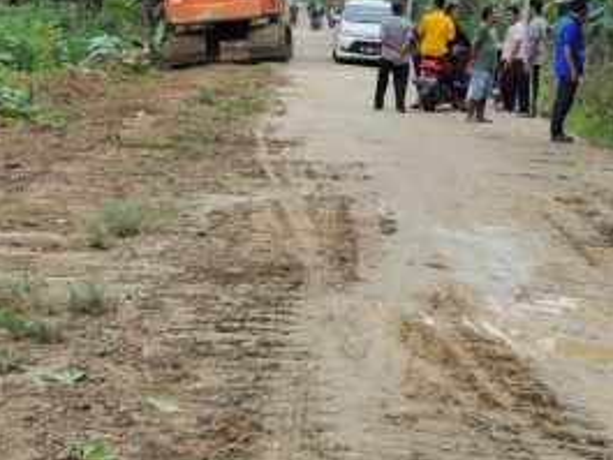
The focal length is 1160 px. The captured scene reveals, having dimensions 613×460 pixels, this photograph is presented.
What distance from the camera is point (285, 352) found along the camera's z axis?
5654mm

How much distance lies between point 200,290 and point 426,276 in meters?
1.48

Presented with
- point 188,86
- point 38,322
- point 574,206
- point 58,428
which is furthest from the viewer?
point 188,86

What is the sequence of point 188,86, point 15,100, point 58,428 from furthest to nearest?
point 188,86, point 15,100, point 58,428

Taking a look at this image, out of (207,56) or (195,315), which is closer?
(195,315)

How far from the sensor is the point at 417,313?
6.47 metres

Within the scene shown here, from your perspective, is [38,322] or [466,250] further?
[466,250]

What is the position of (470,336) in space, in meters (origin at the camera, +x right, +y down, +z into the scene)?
(0.85, 0.55, 6.12)

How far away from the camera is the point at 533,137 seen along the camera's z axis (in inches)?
580

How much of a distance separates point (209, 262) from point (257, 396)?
2368 millimetres

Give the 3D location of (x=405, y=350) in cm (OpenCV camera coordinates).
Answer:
(49, 60, 582)

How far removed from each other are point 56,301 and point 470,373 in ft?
7.29

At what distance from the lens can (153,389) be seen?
16.6 feet

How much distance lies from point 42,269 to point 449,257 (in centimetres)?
267

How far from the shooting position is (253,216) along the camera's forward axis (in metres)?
8.77

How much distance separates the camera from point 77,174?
10.2 metres

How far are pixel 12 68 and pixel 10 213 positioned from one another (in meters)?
12.4

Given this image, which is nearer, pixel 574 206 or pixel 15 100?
pixel 574 206

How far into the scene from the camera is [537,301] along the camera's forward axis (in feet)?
22.6

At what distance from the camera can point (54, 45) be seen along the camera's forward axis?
75.1 feet

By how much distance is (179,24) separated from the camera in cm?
2332

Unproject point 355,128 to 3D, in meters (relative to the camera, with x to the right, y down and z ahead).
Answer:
(0.59, -1.26, 14.52)

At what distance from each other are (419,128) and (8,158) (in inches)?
228
